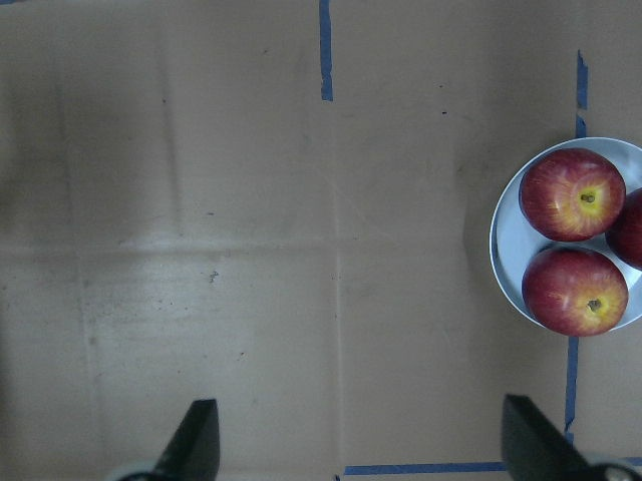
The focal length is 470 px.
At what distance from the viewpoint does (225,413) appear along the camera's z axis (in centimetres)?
47.0

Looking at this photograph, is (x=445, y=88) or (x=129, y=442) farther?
(x=129, y=442)

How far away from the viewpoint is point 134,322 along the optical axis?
0.46 metres

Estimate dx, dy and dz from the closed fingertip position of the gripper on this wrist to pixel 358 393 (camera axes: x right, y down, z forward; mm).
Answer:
(24, 94, 306)

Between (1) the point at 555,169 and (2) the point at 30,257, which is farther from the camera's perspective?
(2) the point at 30,257

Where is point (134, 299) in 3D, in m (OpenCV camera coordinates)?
(-0.183, 0.056, 0.455)

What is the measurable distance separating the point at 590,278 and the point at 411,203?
16.2cm

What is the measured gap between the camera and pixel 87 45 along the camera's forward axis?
42.4 centimetres

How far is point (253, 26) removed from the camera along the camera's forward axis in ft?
1.38

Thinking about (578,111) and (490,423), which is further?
(490,423)

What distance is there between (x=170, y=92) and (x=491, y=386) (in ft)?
1.38

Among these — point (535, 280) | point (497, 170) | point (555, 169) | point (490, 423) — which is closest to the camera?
point (555, 169)

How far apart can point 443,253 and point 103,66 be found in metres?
0.36

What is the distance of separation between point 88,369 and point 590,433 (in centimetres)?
51.0

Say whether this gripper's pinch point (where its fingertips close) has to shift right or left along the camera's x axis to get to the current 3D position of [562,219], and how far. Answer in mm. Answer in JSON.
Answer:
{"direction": "right", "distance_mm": 181}

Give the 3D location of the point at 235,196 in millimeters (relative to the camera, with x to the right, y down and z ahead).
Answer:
(-82, -43, 441)

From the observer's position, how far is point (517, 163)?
0.43 meters

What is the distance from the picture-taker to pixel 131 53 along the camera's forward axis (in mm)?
424

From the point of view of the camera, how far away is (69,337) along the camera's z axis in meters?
0.46

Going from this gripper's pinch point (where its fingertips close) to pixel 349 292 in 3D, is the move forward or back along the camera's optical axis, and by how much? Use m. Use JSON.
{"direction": "forward", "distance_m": 0.292}

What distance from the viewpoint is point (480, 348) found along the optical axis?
18.08 inches

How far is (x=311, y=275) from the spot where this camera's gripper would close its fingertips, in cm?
29.2

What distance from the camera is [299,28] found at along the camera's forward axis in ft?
1.38

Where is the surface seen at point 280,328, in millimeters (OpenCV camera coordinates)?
(-41, 85, 458)

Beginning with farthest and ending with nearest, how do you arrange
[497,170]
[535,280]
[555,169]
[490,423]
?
[490,423], [497,170], [535,280], [555,169]

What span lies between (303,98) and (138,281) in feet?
0.77

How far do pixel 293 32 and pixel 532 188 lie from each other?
0.823 ft
